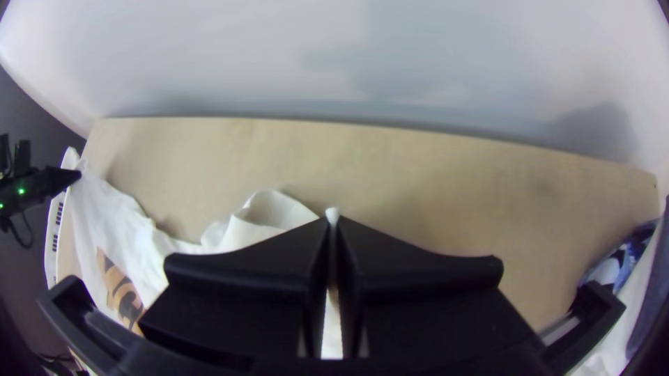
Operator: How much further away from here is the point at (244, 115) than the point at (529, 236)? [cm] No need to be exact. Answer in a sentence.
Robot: I'd say 16 centimetres.
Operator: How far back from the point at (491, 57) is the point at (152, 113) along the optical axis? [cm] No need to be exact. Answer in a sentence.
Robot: It's 18 centimetres deeper.
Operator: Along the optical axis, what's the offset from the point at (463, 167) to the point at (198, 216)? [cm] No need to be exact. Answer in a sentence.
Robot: My estimate is 3 centimetres.
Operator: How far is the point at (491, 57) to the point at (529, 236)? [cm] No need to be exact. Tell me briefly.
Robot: Just about 15 centimetres.
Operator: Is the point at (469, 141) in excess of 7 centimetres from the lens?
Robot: Yes.
